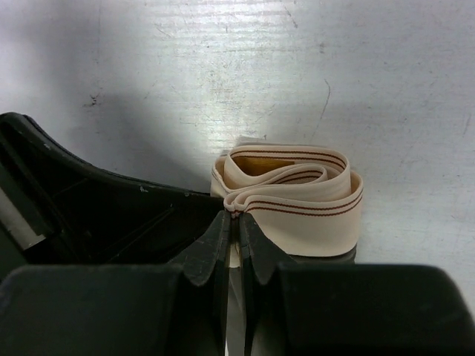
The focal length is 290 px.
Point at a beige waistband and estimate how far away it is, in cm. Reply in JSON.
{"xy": [300, 192], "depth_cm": 14.8}
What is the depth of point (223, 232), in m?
0.111
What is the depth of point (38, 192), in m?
0.121
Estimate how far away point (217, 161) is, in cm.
17.2
